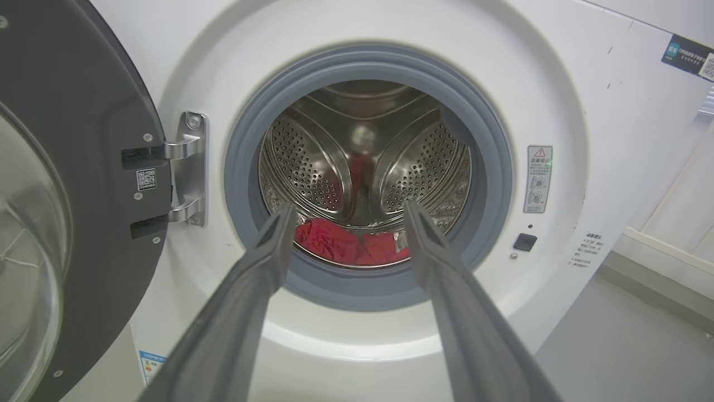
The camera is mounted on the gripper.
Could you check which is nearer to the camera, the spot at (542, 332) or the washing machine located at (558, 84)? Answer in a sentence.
The washing machine located at (558, 84) is the nearer one.
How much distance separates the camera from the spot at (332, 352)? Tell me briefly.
0.419 metres or so.
